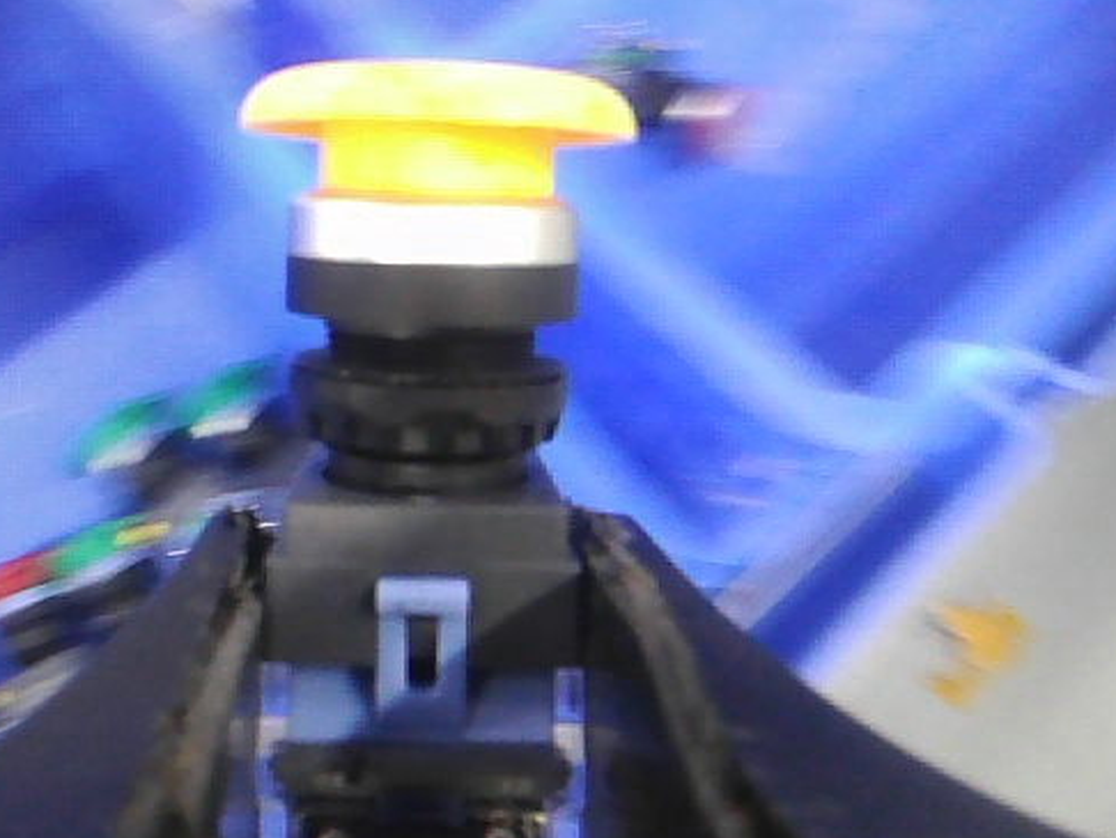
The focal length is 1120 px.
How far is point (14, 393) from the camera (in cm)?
45.6
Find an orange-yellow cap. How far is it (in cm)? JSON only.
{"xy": [407, 132], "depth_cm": 10.2}
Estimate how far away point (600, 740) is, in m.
0.10
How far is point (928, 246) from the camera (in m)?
0.49
